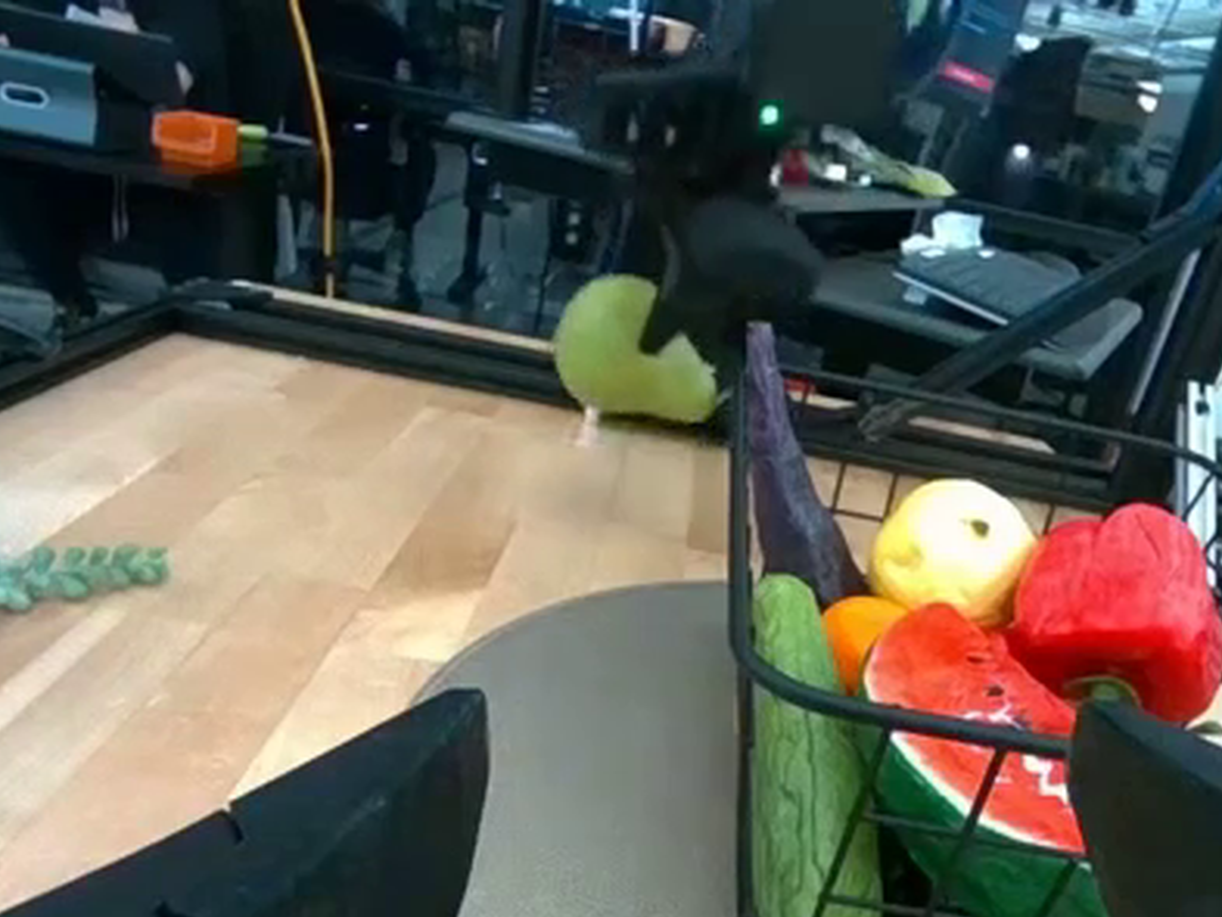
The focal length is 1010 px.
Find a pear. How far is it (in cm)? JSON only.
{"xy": [632, 352], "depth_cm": 56.2}
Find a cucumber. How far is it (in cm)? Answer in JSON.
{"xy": [800, 815], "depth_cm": 30.5}
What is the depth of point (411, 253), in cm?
309.7
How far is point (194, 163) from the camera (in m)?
1.99
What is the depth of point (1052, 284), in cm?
108.8
